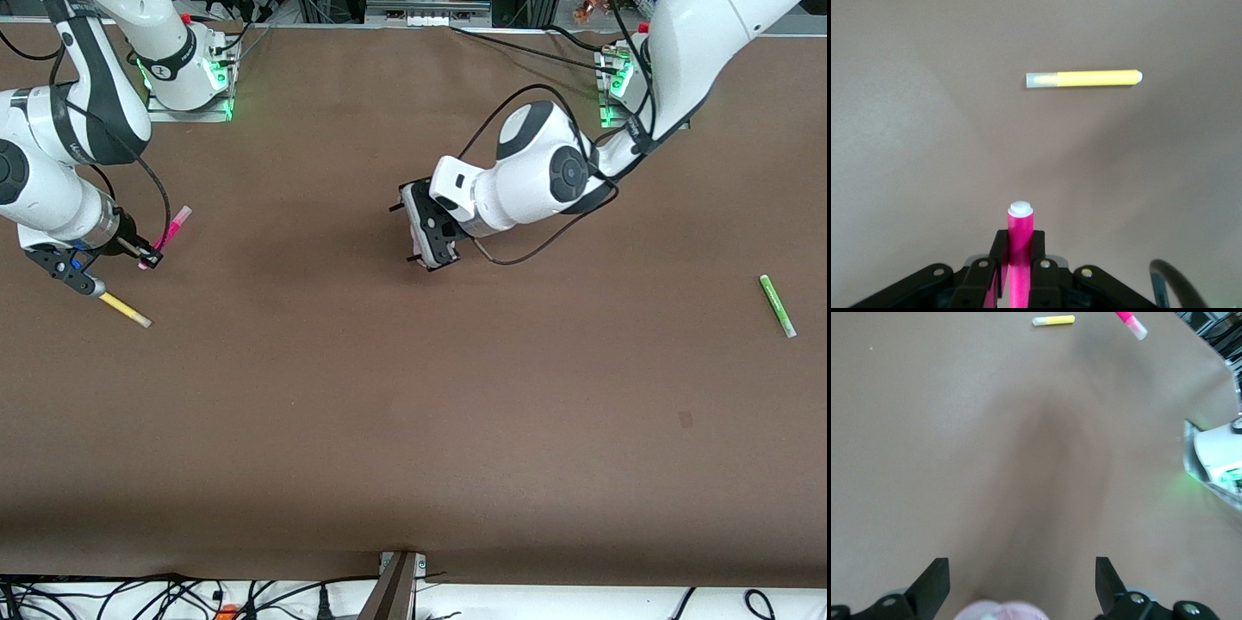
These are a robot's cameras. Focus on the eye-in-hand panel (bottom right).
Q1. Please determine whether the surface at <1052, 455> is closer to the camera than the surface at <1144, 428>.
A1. Yes.

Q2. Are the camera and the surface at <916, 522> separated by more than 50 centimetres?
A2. No.

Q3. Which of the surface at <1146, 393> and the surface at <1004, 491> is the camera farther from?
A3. The surface at <1146, 393> is further.

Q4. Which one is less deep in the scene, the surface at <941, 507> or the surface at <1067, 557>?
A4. The surface at <941, 507> is closer.

